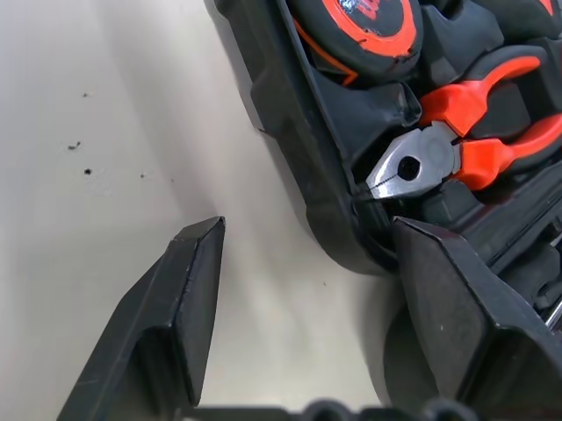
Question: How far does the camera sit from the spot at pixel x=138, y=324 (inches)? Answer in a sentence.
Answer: The spot at pixel x=138, y=324 sits about 2.4 in away.

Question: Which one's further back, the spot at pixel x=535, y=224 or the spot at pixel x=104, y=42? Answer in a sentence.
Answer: The spot at pixel x=535, y=224 is the more distant one.

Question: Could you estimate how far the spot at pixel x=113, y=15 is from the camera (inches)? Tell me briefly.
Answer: Somewhere near 4.1 in.

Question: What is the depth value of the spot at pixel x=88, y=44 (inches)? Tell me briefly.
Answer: Estimated at 3.9 in.

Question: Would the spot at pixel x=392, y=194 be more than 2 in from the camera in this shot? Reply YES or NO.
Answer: YES

